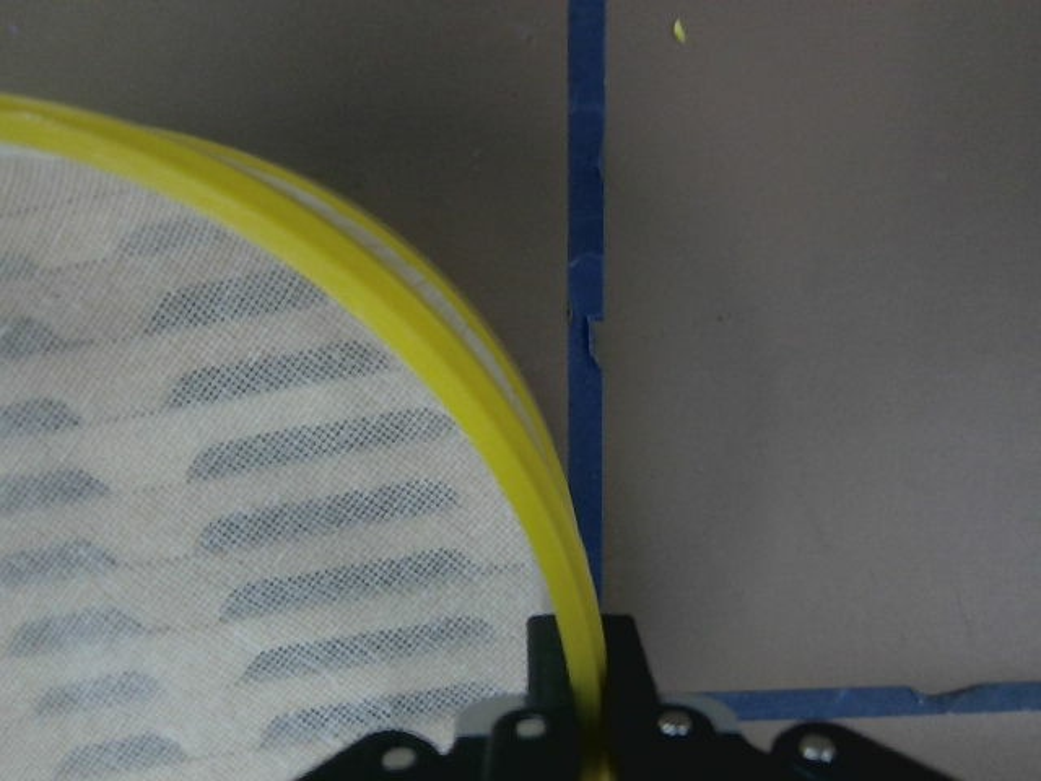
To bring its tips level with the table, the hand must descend 6.0 cm.
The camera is 21.0 cm above the table.
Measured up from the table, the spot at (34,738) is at 3.9 cm.
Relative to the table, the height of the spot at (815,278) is 0.0 cm.
